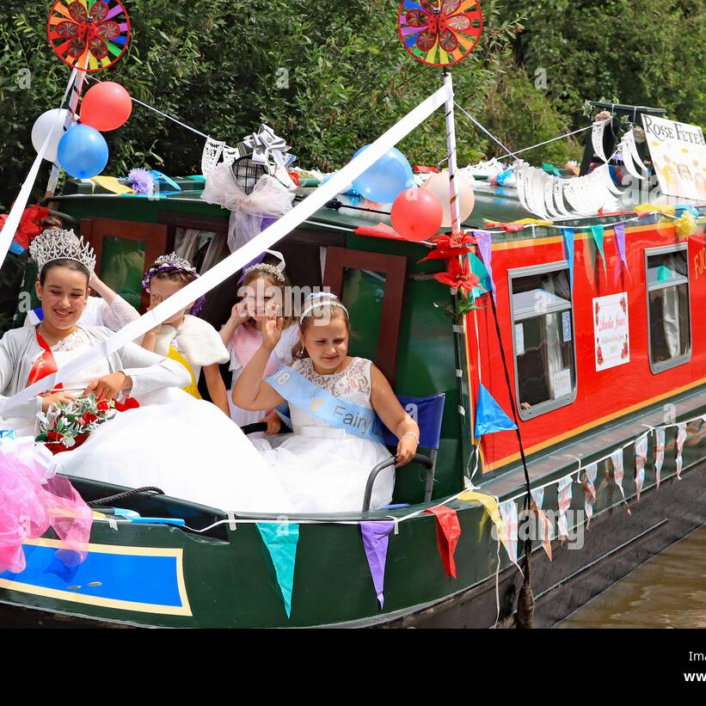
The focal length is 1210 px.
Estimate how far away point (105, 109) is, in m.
6.227
